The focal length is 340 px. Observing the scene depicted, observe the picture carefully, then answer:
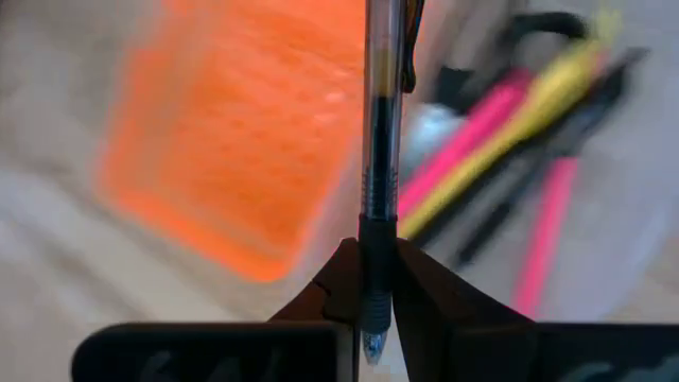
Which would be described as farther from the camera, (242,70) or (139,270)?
(139,270)

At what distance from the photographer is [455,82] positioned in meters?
0.179

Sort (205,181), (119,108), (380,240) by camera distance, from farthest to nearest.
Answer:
(119,108) → (205,181) → (380,240)

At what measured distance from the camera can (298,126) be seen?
0.217 m

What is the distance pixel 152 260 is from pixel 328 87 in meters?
0.182

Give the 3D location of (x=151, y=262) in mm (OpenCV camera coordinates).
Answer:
(-142, 52, 255)

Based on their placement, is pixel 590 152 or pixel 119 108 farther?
pixel 119 108

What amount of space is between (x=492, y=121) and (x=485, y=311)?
0.132m

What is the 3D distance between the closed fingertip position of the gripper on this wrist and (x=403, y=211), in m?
0.079

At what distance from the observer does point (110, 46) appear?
0.273 metres

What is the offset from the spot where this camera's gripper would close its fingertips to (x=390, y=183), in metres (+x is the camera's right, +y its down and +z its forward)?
(0.002, -0.021, -0.020)

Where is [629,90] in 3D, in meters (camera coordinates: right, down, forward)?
(0.136, -0.048, 0.161)

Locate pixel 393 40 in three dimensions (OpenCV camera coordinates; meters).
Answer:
(0.012, -0.035, 0.080)

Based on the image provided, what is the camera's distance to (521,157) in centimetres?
16.9

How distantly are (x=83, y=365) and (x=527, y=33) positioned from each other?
0.200 m

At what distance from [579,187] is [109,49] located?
340mm

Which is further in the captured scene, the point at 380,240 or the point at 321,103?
the point at 321,103

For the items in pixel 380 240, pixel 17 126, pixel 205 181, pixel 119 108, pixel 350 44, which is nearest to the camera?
pixel 380 240

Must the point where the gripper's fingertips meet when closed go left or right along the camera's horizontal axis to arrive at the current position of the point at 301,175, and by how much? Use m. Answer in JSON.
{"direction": "left", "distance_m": 0.035}

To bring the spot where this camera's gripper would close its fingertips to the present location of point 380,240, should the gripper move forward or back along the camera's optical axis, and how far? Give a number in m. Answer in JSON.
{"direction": "back", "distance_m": 0.019}

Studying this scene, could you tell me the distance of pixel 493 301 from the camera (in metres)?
0.066

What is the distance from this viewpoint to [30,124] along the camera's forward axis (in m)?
0.298

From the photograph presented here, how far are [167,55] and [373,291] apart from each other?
0.813 ft

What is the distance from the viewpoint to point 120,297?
0.863 ft

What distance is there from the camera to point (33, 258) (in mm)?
292

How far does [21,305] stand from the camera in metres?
0.294

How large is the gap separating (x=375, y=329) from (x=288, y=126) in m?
0.154
